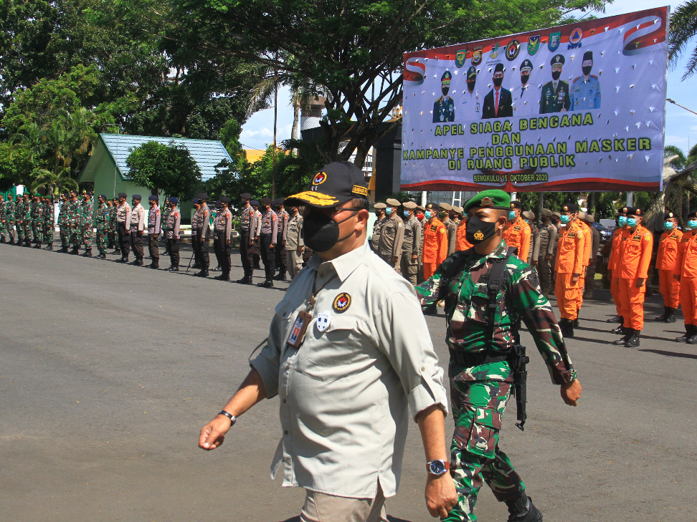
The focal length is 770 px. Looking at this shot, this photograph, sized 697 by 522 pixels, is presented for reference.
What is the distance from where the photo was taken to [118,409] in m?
6.37

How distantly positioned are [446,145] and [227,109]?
29.4 meters

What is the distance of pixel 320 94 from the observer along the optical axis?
101 feet

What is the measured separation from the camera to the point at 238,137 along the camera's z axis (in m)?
43.3

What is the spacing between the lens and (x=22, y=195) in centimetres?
3188

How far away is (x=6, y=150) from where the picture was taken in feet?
145

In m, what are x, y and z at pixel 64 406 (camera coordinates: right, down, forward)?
(-2.36, 1.21, 6.43)

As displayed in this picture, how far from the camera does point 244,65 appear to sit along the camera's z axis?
32.4 metres

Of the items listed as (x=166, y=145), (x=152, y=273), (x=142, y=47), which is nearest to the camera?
(x=152, y=273)

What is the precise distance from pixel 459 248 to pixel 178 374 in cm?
1046

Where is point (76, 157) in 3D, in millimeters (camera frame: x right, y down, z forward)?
(-15663, -5950, 44421)

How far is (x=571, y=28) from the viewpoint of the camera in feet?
50.7

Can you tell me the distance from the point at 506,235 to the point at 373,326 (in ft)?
37.6

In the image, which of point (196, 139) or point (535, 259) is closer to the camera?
point (535, 259)

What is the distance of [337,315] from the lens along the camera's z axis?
2624mm

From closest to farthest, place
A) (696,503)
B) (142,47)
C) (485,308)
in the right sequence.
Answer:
(485,308)
(696,503)
(142,47)

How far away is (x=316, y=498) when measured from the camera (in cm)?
258

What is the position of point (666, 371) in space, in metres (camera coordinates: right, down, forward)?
(3.66, 1.27, 8.75)

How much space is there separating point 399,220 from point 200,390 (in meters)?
9.61

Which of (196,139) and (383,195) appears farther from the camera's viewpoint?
(196,139)

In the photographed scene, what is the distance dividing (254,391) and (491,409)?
1.41 meters

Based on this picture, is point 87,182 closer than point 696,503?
No

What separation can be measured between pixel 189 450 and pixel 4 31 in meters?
52.4
